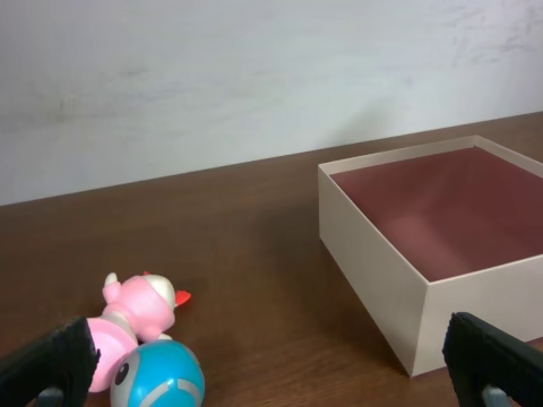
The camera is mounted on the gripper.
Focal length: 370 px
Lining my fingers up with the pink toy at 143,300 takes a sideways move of 11 cm left.
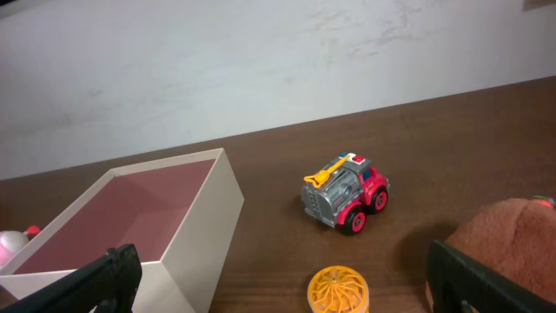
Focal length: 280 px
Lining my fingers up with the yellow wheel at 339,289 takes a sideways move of 5 cm right.
